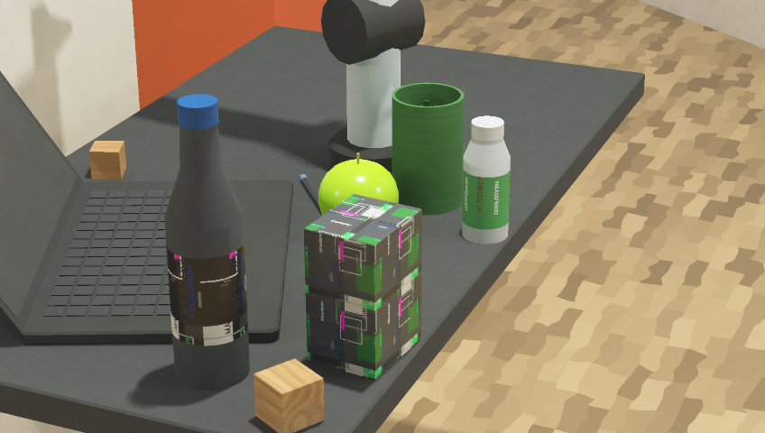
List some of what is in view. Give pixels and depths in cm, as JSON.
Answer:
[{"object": "mug", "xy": [428, 146], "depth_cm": 151.4}, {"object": "laptop", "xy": [110, 245], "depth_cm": 145.6}]

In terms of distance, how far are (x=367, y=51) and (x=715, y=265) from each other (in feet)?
5.633

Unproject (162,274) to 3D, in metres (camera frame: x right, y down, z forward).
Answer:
(-0.195, 0.052, 1.400)

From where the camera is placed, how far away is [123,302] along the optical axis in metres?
1.351

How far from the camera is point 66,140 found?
209.4 cm

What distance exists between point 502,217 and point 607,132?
0.358 metres

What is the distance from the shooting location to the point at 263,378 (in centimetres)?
118.4

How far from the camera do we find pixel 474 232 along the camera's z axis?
148.2 cm

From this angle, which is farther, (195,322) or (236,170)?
(236,170)

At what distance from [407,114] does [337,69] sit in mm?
446

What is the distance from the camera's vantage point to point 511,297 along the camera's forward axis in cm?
298.7

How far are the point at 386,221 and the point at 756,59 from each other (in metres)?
3.195

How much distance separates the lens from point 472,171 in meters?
1.459

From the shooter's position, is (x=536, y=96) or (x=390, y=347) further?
(x=536, y=96)

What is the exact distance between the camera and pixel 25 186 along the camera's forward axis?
1459mm

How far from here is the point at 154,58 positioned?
3569 millimetres

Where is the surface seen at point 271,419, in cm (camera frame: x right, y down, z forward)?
(-8.4, 15.3, 118.8)

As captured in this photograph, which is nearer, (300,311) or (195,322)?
(195,322)
